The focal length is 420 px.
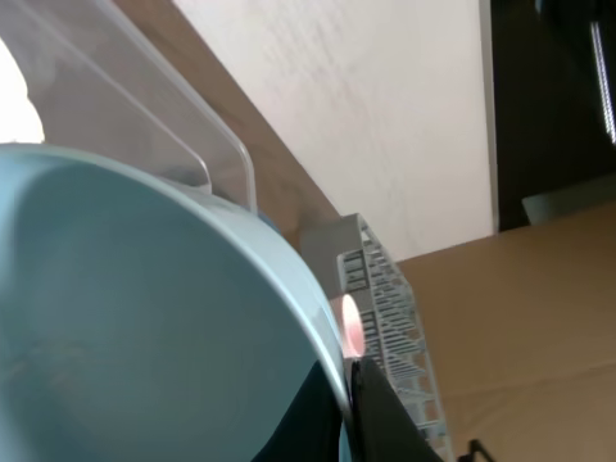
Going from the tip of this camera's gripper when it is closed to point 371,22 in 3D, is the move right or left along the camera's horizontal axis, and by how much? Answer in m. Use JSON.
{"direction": "right", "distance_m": 0.079}

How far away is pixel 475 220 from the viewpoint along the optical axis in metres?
1.090

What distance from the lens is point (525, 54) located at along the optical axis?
68.3 centimetres

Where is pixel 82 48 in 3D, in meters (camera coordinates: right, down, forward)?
(-0.120, -0.098, 0.233)

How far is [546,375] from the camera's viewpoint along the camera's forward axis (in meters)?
0.989

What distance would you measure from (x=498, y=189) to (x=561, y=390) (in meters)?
0.519

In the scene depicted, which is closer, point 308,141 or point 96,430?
point 96,430

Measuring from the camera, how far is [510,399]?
3.292 ft

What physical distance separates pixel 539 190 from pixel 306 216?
711 mm

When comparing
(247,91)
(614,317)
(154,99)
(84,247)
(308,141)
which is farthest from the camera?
(614,317)

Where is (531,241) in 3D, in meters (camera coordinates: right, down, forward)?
(0.636, 0.031, 1.127)

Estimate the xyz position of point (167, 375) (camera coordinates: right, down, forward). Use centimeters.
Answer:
(-4.4, 4.5, 13.5)

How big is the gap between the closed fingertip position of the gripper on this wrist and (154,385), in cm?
7.0

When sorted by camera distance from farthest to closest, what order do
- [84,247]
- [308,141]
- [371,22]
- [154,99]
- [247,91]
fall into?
[308,141], [247,91], [371,22], [154,99], [84,247]

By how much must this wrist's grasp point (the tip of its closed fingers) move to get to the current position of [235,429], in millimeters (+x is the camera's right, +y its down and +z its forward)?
(-30, 28, 37)

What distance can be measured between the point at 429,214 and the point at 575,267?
0.434 meters

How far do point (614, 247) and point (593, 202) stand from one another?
140mm

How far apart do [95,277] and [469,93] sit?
704 mm

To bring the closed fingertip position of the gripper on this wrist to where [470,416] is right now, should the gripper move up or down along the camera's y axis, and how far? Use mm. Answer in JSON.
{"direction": "down", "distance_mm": 441}

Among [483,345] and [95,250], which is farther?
[483,345]

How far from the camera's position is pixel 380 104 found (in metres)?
0.688

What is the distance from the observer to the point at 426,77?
65.1 cm

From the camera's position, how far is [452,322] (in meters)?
1.137

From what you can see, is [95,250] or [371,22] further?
[371,22]

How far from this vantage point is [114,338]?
133 mm

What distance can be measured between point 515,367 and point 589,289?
0.283 m

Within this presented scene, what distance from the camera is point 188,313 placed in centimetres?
12.9
